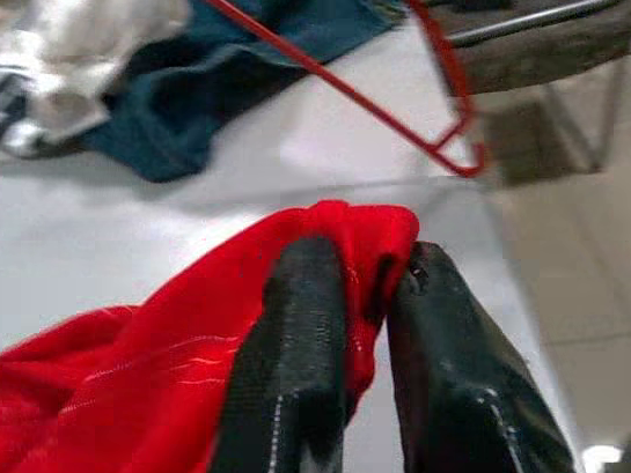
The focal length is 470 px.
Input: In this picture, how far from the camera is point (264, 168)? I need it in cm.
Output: 35.0 cm
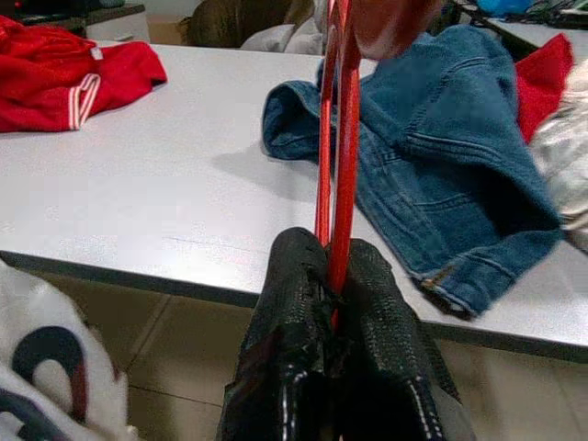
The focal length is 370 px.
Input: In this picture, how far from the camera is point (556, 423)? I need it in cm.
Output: 85.4 cm
